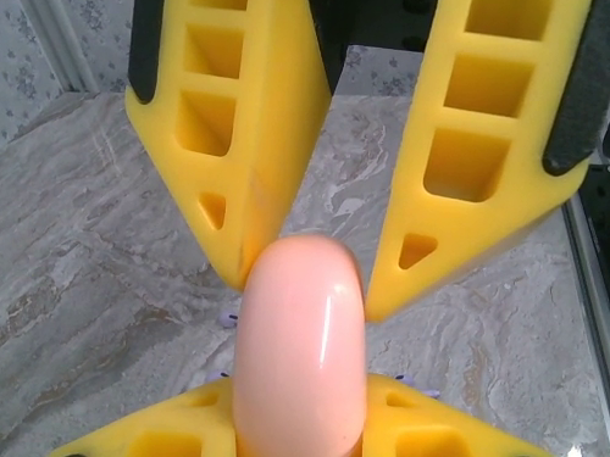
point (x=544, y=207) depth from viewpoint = 6.8 cm.
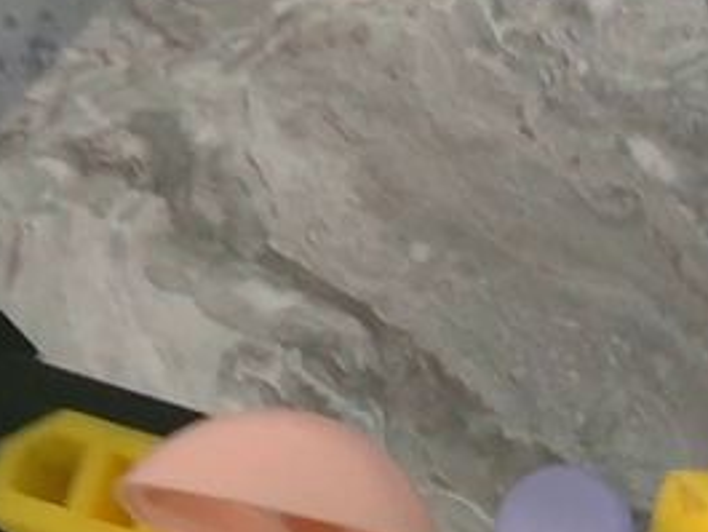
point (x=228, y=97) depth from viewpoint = 63.2 cm.
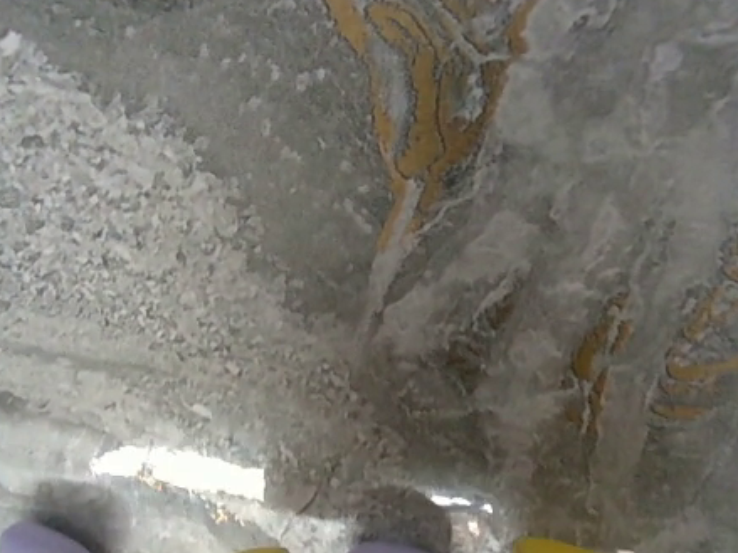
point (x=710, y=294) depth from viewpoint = 8.5 cm.
